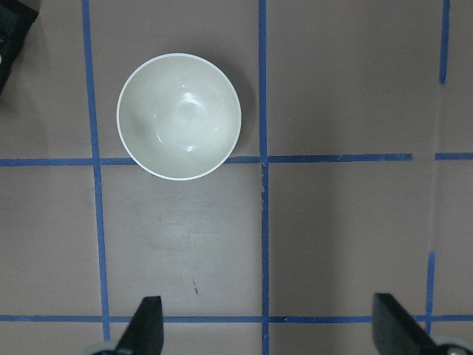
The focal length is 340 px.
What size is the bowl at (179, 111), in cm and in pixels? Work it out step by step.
Actual size ≈ 15.9 cm
Opposite edges: (178, 53), (178, 180)
Size in pixels = 180 − 53 = 127 px
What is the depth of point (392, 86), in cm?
48.4
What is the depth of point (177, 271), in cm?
51.2
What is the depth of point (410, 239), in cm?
51.0
